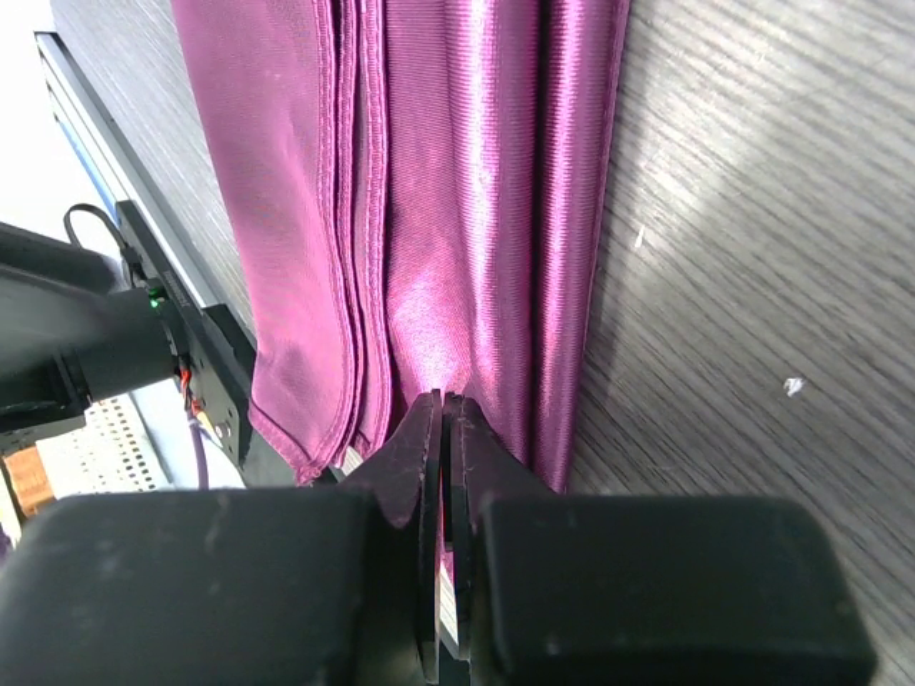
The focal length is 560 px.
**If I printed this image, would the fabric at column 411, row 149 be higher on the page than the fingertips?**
yes

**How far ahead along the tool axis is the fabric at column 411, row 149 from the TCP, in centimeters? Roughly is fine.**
4 cm

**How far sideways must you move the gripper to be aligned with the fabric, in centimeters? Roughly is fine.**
left by 1 cm

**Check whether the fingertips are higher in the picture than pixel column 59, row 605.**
yes

